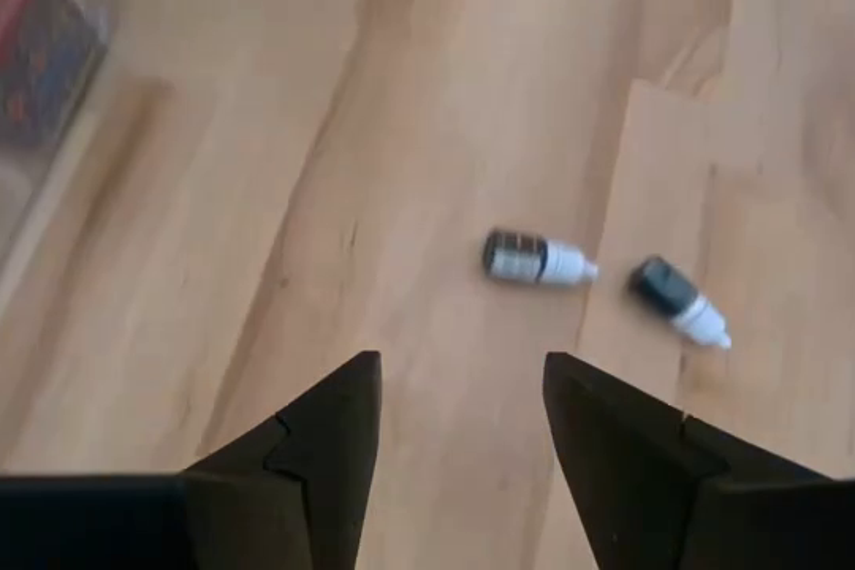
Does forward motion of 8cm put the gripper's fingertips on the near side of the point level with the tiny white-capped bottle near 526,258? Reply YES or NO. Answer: YES
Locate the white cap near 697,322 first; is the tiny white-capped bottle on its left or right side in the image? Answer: left
